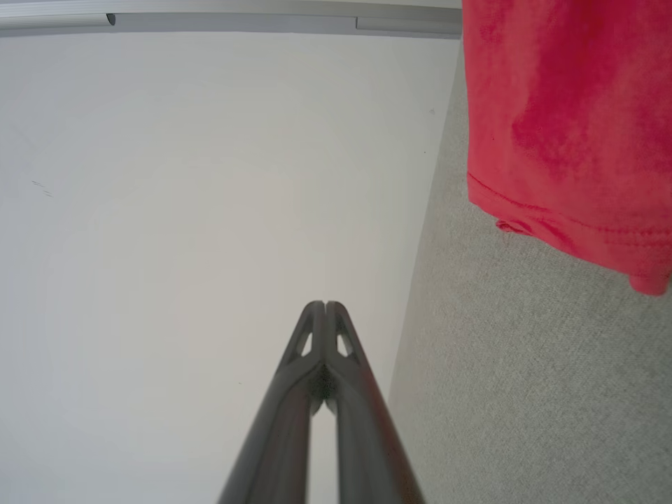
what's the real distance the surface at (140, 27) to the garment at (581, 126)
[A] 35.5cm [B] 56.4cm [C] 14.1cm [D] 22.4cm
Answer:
B
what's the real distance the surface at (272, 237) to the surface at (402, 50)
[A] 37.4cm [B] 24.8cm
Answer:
A
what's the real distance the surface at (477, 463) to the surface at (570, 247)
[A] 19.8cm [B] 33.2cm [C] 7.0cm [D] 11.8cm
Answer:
A
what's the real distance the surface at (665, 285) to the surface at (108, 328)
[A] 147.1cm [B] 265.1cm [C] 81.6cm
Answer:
C
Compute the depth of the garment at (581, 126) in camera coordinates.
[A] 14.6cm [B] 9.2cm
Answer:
A
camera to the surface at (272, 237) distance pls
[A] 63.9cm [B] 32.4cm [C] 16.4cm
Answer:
A
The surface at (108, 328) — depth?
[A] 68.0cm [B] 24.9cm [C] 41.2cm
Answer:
A
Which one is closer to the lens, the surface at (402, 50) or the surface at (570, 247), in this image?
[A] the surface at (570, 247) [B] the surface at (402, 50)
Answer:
A
